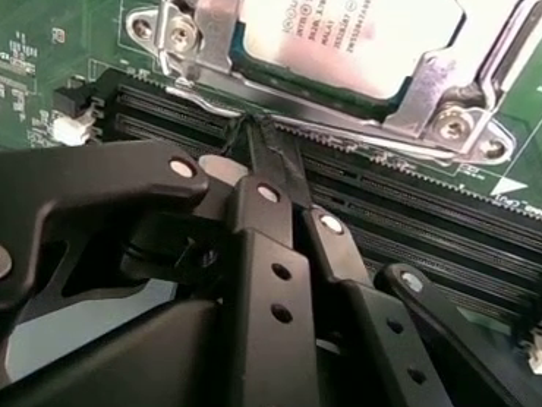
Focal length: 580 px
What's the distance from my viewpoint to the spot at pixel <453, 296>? ~180 millimetres
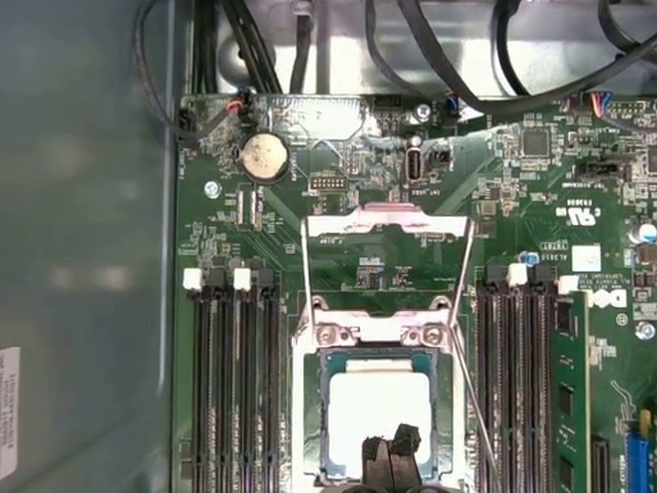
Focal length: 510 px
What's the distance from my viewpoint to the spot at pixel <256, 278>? ~218 millimetres
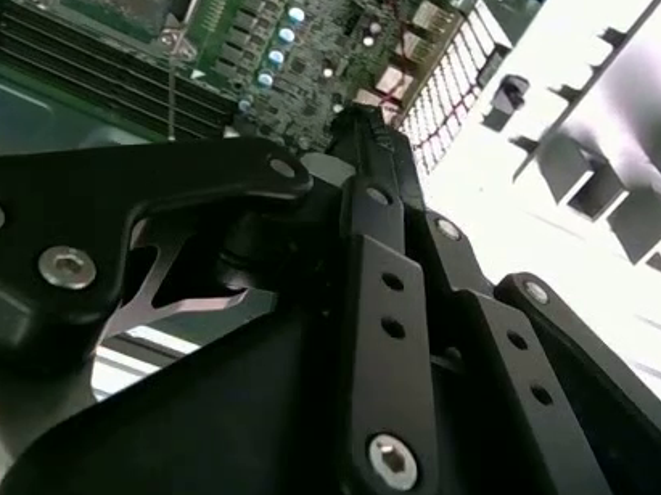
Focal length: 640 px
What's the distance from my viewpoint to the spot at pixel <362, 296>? ~89 millimetres
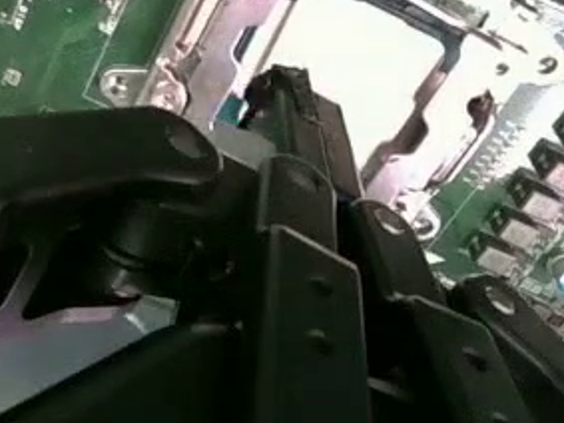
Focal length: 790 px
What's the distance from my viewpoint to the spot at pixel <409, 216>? ~223 millimetres
